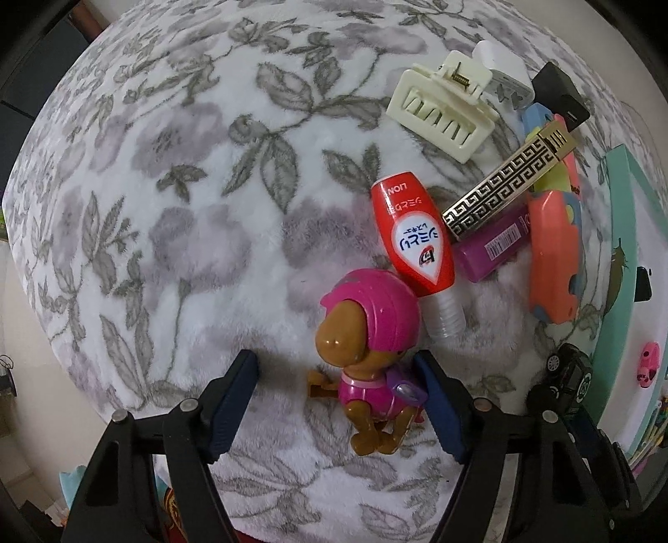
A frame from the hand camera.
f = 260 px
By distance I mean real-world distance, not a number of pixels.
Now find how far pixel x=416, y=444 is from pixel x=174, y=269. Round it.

Around 16 cm.

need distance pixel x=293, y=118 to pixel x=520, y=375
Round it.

Around 19 cm.

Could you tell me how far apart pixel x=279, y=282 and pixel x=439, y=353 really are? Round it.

Around 8 cm.

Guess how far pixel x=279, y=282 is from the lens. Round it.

Around 11 cm.

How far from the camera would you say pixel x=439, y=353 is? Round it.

Around 11 cm.

